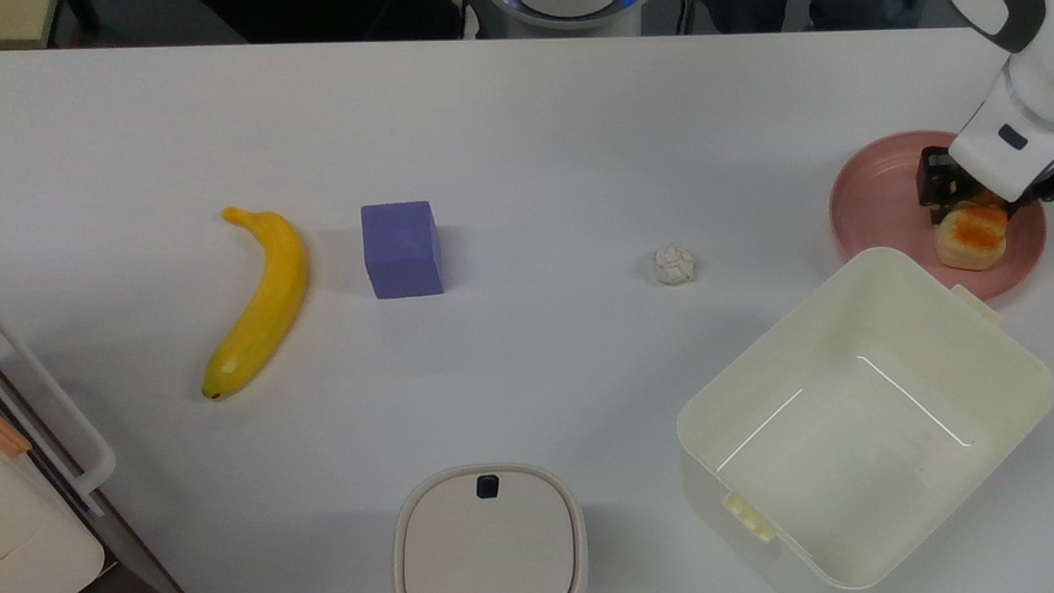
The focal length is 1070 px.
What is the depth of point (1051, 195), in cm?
94.5
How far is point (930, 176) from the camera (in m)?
0.900
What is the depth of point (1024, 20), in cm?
71.5
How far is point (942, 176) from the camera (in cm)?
90.1
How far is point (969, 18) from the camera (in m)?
0.749
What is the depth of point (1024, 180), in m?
0.781
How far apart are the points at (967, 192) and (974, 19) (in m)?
0.198
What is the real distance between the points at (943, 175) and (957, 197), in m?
0.039
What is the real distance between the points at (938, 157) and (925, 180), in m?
0.027
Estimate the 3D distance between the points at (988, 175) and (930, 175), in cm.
11.3
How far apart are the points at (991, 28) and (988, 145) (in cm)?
8.4
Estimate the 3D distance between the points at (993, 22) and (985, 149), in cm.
9.1
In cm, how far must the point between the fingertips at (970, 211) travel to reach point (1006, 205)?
3.2
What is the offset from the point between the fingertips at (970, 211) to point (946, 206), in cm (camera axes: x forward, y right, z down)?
-3.6, -3.2, 0.3
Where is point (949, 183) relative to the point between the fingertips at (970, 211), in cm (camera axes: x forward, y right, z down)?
-4.5, -3.3, -1.5
